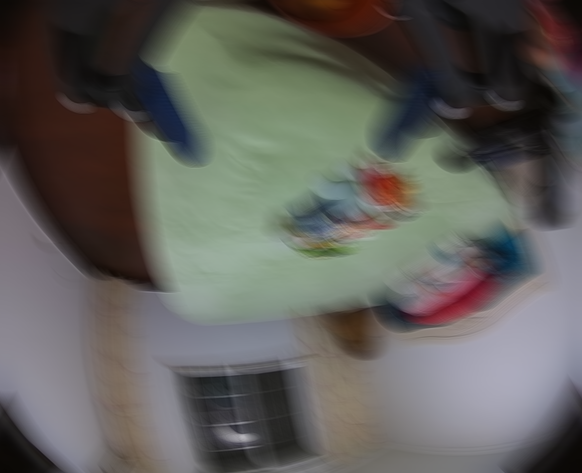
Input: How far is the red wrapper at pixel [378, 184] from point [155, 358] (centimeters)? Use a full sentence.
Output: A string stretched from the red wrapper at pixel [378, 184] to point [155, 358] would measure 242.2 centimeters.
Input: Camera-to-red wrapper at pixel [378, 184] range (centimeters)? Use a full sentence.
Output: The red wrapper at pixel [378, 184] is at a depth of 33.5 centimeters.
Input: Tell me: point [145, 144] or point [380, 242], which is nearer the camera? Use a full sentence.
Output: For point [145, 144] versus point [380, 242], closer to the camera is point [145, 144].
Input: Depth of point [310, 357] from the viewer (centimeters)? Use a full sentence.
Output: Along the camera's viewing axis, point [310, 357] is 218.2 centimeters out.
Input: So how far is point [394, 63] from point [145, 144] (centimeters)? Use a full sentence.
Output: As the crow flies, point [394, 63] to point [145, 144] is 87.7 centimeters.
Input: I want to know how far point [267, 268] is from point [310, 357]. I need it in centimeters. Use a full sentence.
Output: From point [267, 268] to point [310, 357] it is 206.5 centimeters.
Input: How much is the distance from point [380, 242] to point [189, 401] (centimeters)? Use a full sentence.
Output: The distance separating point [380, 242] and point [189, 401] is roughly 257.4 centimeters.
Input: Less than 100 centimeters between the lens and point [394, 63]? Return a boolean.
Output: True
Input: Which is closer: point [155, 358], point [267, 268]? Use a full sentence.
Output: Depth-wise, of point [155, 358] and point [267, 268], the nearer is point [267, 268].
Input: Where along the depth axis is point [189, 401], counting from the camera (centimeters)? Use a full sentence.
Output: Seen from the camera, point [189, 401] lies at a depth of 168.0 centimeters.
